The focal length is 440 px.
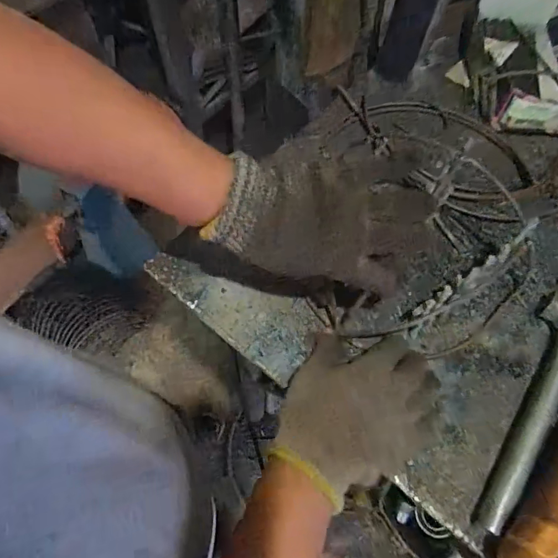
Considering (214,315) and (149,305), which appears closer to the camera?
(214,315)

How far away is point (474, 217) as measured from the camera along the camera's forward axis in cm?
51.3

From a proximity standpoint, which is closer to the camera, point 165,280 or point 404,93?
point 165,280

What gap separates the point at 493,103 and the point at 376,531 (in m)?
1.023

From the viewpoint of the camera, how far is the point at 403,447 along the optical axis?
0.389 m

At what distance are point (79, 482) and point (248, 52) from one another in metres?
1.265

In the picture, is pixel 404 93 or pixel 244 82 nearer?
pixel 404 93

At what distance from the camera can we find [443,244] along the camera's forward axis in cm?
49.3

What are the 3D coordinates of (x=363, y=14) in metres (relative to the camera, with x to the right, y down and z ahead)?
(0.200, -0.624, 1.033)

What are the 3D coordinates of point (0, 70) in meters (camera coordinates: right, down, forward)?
(-0.166, -0.125, 0.270)

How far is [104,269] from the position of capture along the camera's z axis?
1.392 meters

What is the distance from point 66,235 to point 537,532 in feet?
4.408

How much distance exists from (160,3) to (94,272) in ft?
2.578

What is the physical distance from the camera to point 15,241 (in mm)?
1287

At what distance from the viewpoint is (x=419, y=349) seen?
44.1cm

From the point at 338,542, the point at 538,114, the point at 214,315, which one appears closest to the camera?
the point at 214,315

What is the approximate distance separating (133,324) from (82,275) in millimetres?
212

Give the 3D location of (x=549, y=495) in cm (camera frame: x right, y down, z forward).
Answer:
(21.3, 17.0, 34.4)

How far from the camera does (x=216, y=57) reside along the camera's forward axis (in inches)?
49.51

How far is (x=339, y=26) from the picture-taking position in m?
1.073

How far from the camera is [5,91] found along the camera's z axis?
0.278 meters

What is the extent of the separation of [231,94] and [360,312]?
111.0cm

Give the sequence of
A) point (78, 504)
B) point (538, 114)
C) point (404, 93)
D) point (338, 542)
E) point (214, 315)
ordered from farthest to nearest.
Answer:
1. point (338, 542)
2. point (404, 93)
3. point (538, 114)
4. point (214, 315)
5. point (78, 504)
